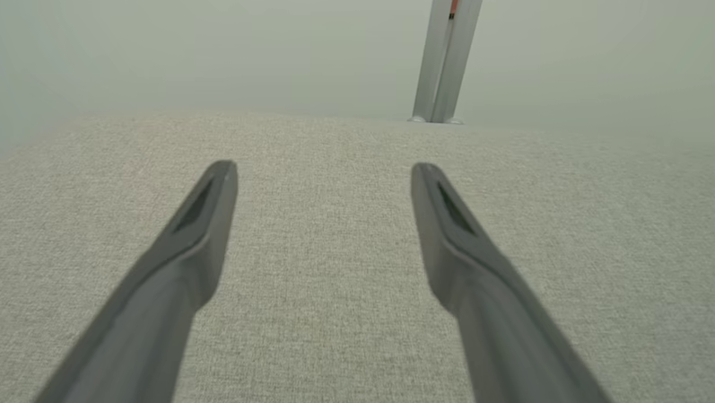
The range from the camera to the spot at pixel column 574, row 16 is 72.0 centimetres.
The distance from the camera to the spot at pixel column 63, row 187 is 32.4 centimetres.
From the camera's viewpoint, the closer of the spot at pixel column 129, row 181 and the spot at pixel column 288, row 66 is the spot at pixel column 129, row 181.
Measured from the camera, the spot at pixel column 649, row 282 is 30.2 centimetres away.
